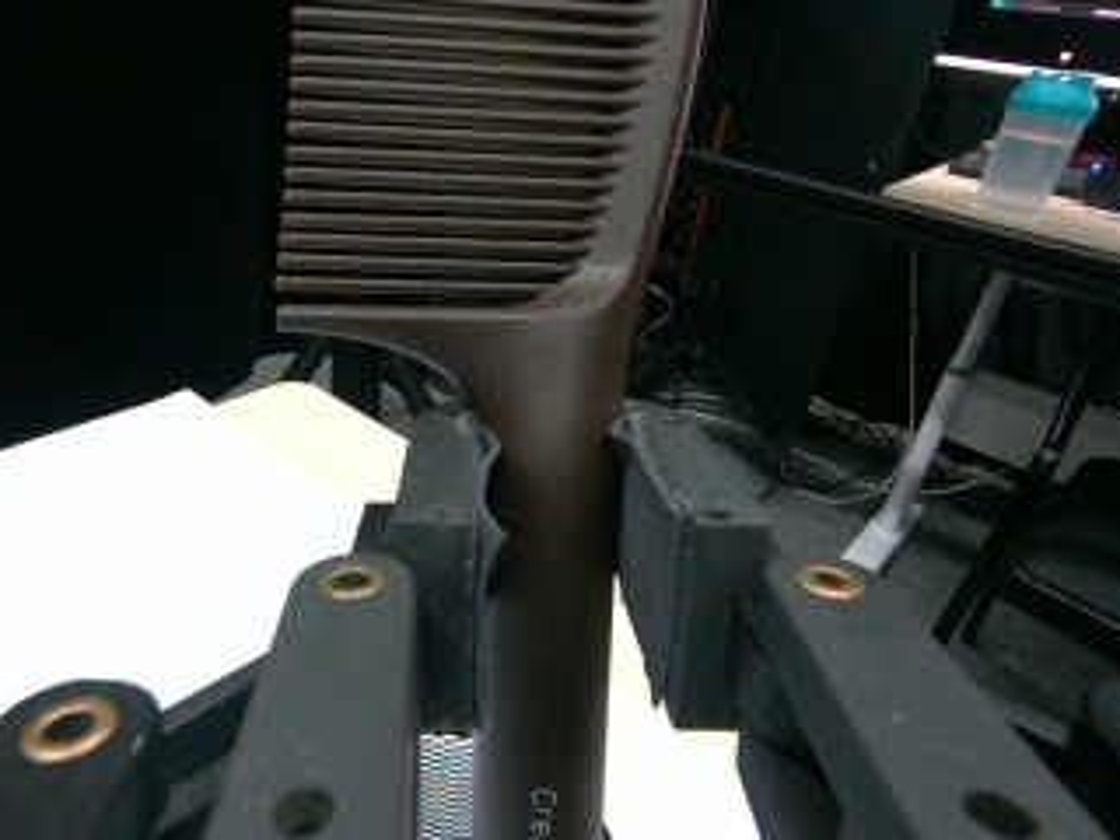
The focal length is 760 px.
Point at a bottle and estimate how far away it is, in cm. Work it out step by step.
Location: (1051, 103)
Opposite edges: (1002, 124), (1067, 159)
Apparent span = sqrt((1067 - 1002)**2 + (159 - 124)**2) = 74 px
Physical span ~ 8.2 cm
Distance from the camera = focal length * physical span / apparent span = 760 * 8.2 / 74 = 84.2 cm
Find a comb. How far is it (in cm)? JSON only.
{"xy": [488, 113], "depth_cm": 8.1}
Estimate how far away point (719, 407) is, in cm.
190.4
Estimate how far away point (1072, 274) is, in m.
0.745
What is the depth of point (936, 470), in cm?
164.5
